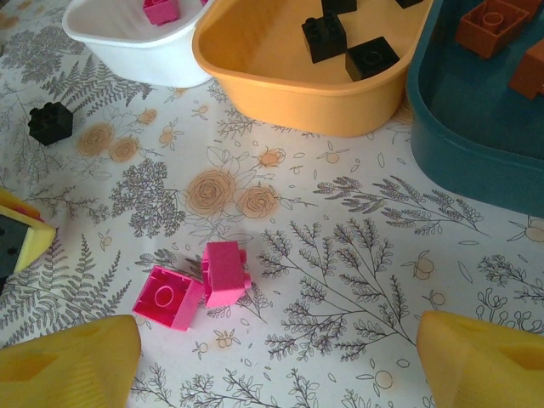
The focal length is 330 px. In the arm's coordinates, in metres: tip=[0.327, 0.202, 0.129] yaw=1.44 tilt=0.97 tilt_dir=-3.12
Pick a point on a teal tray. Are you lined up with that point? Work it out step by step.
Teal tray: pixel (497, 156)
Where the gripper would land, going straight down: (323, 360)
Offset right in the picture ≈ 0.093 m
Offset up in the picture ≈ 0.075 m
Picture right, in the arm's axes = (cos(yaw), sin(yaw)) = (cos(1.44), sin(1.44)) = (0.130, 0.991)
Picture up, in the arm's axes = (-sin(yaw), cos(yaw)) = (-0.991, 0.130)
Move = offset right · picture right + offset up · picture up = 0.093 · (0.130, 0.991) + 0.075 · (-0.991, 0.130) = (-0.062, 0.102) m
New position = tip + move = (0.327, 0.202) + (-0.062, 0.102) = (0.265, 0.304) m
Distance to move = √((-0.062)² + 0.102²) = 0.119 m
Lined up (within 0.02 m)? 0.119 ≥ 0.02, so no
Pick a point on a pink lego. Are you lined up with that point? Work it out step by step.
Pink lego: pixel (225, 280)
Where the gripper would land, going straight down: (323, 360)
Offset right in the picture ≈ -0.049 m
Offset up in the picture ≈ 0.041 m
Picture right, in the arm's axes = (cos(yaw), sin(yaw)) = (cos(1.44), sin(1.44)) = (0.130, 0.991)
Picture up, in the arm's axes = (-sin(yaw), cos(yaw)) = (-0.991, 0.130)
Move = offset right · picture right + offset up · picture up = -0.049 · (0.130, 0.991) + 0.041 · (-0.991, 0.130) = (-0.047, -0.043) m
New position = tip + move = (0.327, 0.202) + (-0.047, -0.043) = (0.280, 0.159) m
Distance to move = √((-0.047)² + (-0.043)²) = 0.064 m
Lined up (within 0.02 m)? 0.064 ≥ 0.02, so no
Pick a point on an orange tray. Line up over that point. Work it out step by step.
Orange tray: pixel (248, 42)
Where the gripper would land, going straight down: (323, 360)
Offset right in the picture ≈ -0.040 m
Offset up in the picture ≈ 0.260 m
Picture right, in the arm's axes = (cos(yaw), sin(yaw)) = (cos(1.44), sin(1.44)) = (0.130, 0.991)
Picture up, in the arm's axes = (-sin(yaw), cos(yaw)) = (-0.991, 0.130)
Move = offset right · picture right + offset up · picture up = -0.040 · (0.130, 0.991) + 0.260 · (-0.991, 0.130) = (-0.263, -0.006) m
New position = tip + move = (0.327, 0.202) + (-0.263, -0.006) = (0.064, 0.196) m
Distance to move = √((-0.263)² + (-0.006)²) = 0.263 m
Lined up already (within 0.02 m)? 0.263 ≥ 0.02, so no
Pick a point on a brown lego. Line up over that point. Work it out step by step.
Brown lego: pixel (528, 78)
Where the gripper would land, going straight down: (323, 360)
Offset right in the picture ≈ 0.154 m
Offset up in the picture ≈ 0.161 m
Picture right, in the arm's axes = (cos(yaw), sin(yaw)) = (cos(1.44), sin(1.44)) = (0.130, 0.991)
Picture up, in the arm's axes = (-sin(yaw), cos(yaw)) = (-0.991, 0.130)
Move = offset right · picture right + offset up · picture up = 0.154 · (0.130, 0.991) + 0.161 · (-0.991, 0.130) = (-0.140, 0.174) m
New position = tip + move = (0.327, 0.202) + (-0.140, 0.174) = (0.187, 0.376) m
Distance to move = √((-0.140)² + 0.174²) = 0.223 m
Lined up already (within 0.02 m)? 0.223 ≥ 0.02, so no
